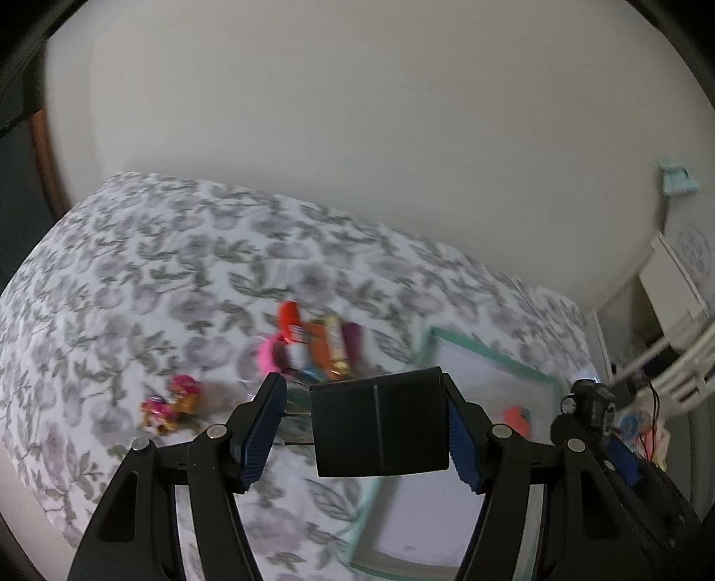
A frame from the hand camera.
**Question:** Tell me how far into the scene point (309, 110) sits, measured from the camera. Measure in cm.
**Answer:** About 37 cm.

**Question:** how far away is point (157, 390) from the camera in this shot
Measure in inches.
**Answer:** Point (157, 390) sits about 9 in away.

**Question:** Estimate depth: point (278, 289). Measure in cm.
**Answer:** Somewhere near 35 cm.

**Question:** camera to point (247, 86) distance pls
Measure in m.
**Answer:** Depth: 0.35 m.

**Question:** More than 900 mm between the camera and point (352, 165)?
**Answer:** No.

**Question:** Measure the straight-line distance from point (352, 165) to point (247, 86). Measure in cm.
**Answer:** ~26 cm

